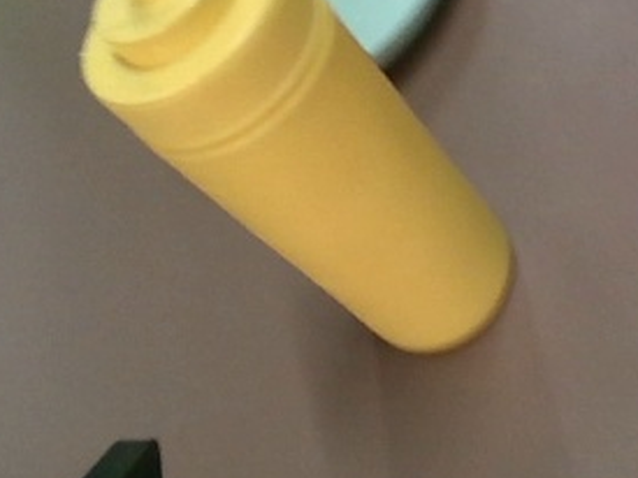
Can you tell how far the surface at (513, 1) is from the camera?
Options: 943 mm | 1426 mm | 413 mm | 624 mm
413 mm
In terms of distance to the camera, which is greater: the surface at (265, 230) or the surface at (578, 121)?
Options: the surface at (265, 230) | the surface at (578, 121)
the surface at (578, 121)
Report the depth value at the surface at (349, 77).
Options: 969 mm | 487 mm | 244 mm | 1932 mm
244 mm
